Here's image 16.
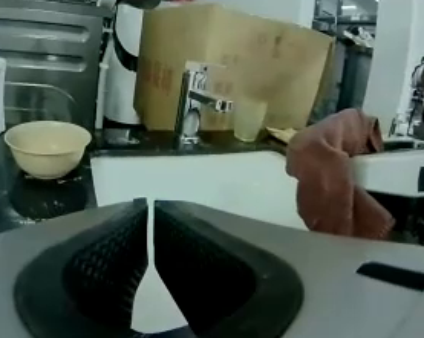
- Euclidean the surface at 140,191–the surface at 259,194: 7.3 in
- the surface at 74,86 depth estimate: 23.0 in
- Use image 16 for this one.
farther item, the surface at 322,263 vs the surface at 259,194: The surface at 259,194
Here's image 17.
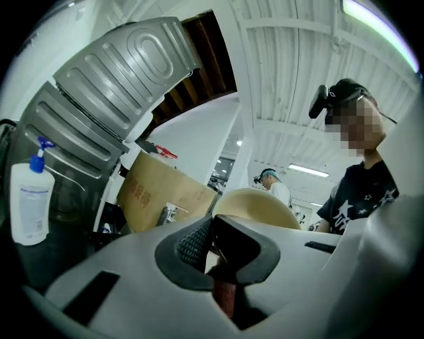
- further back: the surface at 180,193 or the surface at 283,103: The surface at 283,103
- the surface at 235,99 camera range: 62.1 in
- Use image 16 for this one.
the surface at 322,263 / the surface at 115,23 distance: 62.7 in
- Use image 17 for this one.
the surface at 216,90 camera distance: 58.8 in
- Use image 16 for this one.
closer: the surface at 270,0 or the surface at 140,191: The surface at 140,191
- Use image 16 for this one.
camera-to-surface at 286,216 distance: 13.6 in
